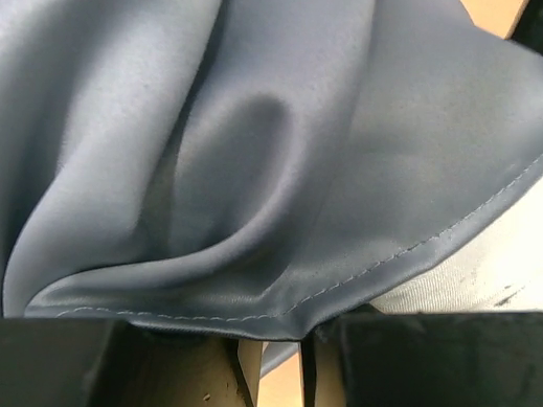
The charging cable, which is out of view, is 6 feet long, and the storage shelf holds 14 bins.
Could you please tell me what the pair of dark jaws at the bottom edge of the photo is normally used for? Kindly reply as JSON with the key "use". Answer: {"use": "gripping and holding objects"}
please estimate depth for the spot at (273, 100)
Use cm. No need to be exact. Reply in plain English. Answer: From the lens, the spot at (273, 100) is about 6 centimetres away.
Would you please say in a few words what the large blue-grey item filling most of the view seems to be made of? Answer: Smooth, satin-like cloth
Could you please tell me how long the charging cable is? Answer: The charging cable is 6 feet long.
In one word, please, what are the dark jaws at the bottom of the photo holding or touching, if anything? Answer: Fabric
